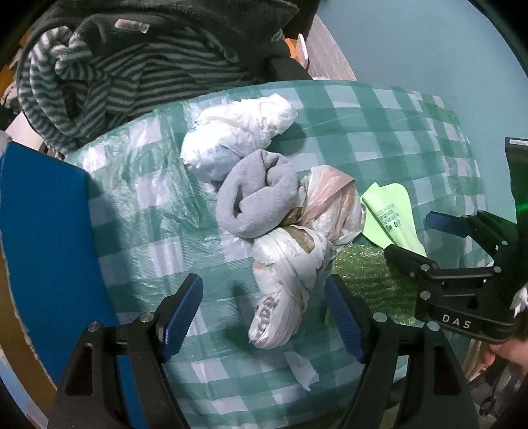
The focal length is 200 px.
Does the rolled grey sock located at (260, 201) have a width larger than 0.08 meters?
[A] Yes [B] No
B
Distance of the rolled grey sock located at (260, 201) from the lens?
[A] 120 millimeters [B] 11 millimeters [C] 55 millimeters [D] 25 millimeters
A
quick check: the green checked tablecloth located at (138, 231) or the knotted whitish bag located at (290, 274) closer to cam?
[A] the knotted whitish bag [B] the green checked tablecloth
A
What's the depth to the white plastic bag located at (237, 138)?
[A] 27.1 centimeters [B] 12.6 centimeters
B
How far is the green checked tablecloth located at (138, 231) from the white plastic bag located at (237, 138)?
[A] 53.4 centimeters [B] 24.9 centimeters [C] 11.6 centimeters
C
